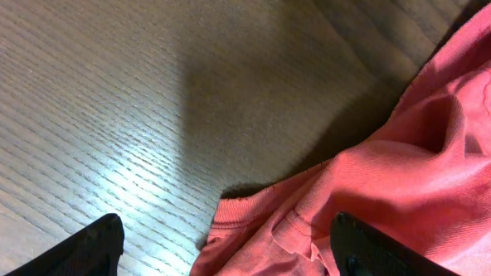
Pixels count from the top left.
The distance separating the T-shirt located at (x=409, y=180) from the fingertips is 97 mm.
